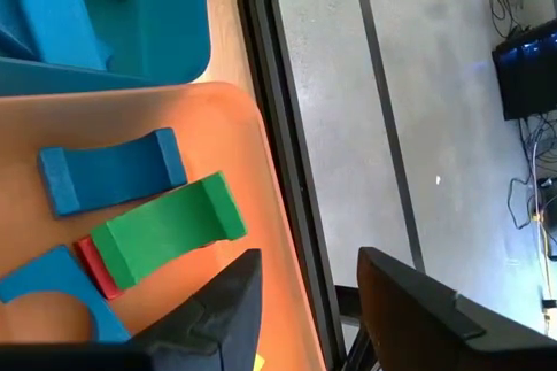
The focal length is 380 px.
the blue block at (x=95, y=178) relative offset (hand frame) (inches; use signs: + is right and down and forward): -3.6, -0.2, 2.7
